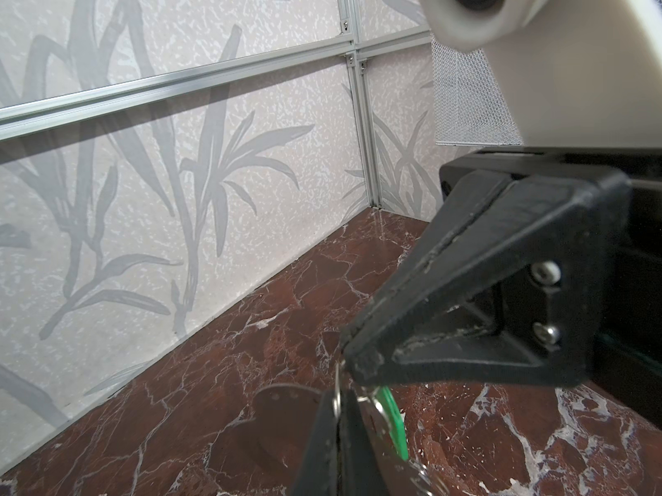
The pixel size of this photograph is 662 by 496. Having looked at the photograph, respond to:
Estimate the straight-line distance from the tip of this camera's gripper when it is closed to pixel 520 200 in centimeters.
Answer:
8.4

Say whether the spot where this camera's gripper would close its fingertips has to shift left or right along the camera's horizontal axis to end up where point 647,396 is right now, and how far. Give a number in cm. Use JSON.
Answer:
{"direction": "right", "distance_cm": 8.7}

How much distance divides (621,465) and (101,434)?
653 millimetres

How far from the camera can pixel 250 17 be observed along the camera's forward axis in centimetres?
52.3

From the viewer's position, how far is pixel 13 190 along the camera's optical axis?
1.269ft

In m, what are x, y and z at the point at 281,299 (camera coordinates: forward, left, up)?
(0.580, 0.100, -0.099)

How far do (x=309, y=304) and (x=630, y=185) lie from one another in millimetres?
506

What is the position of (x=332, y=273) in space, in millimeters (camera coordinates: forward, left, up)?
(608, -3, -52)

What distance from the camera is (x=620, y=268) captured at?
3.01 inches

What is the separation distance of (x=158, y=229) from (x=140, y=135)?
147 mm

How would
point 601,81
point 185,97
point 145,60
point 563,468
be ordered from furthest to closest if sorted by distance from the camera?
1. point 185,97
2. point 145,60
3. point 563,468
4. point 601,81

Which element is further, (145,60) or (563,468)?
(145,60)

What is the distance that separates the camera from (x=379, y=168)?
0.812 metres

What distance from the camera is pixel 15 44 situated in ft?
1.174

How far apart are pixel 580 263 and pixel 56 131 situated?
0.574 meters

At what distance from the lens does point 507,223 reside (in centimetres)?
7.7

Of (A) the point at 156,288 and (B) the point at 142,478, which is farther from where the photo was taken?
(A) the point at 156,288

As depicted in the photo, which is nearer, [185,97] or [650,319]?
[650,319]

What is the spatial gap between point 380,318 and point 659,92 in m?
0.088

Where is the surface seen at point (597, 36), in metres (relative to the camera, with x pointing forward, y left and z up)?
(0.066, -0.065, 0.048)

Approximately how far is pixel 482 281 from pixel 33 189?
0.561m

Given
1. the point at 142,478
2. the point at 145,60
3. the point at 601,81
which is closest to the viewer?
the point at 601,81

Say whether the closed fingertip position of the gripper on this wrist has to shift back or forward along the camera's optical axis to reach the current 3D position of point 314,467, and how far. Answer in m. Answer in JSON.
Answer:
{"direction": "back", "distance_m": 0.031}

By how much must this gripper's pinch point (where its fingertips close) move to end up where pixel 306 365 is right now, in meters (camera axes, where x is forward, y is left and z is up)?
(0.345, 0.040, -0.121)

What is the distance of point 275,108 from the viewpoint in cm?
60.2

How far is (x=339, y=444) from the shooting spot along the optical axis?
0.069 m

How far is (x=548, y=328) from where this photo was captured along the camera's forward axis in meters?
0.083
